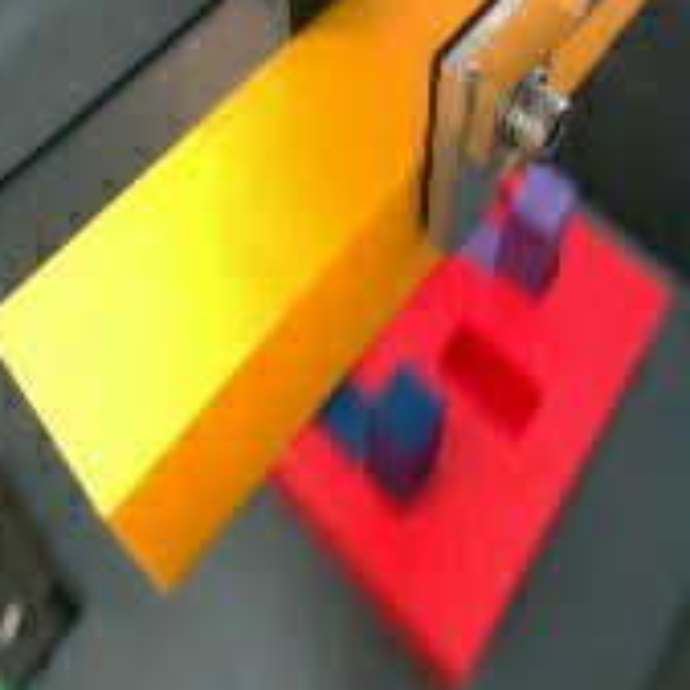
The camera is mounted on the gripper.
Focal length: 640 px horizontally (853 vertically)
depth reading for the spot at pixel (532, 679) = 14.9 inches
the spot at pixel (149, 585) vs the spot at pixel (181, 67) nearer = The spot at pixel (149, 585)
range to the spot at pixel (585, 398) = 15.0 inches
